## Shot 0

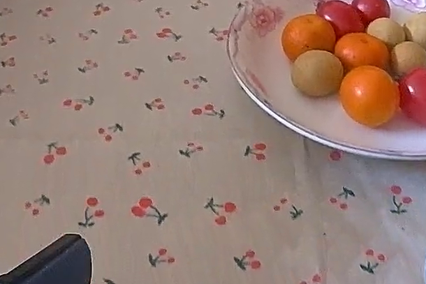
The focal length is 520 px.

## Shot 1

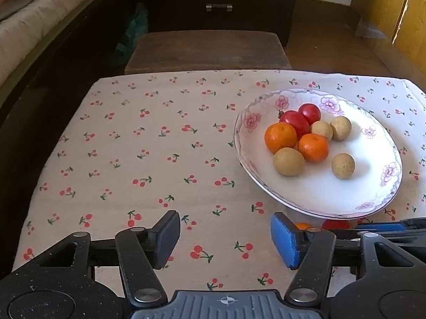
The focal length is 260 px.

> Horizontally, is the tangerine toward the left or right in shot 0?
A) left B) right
B)
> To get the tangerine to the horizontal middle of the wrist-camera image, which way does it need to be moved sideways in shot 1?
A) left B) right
A)
